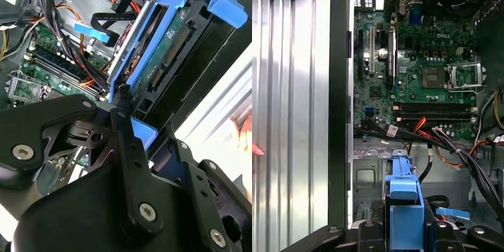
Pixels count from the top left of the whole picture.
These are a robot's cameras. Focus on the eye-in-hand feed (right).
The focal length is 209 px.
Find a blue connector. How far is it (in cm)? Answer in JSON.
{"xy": [452, 212], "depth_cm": 21.6}
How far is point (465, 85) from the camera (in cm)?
39.1
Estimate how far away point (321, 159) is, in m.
0.398
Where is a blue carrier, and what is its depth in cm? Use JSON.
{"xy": [402, 189], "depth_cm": 12.7}
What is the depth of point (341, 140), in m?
0.231
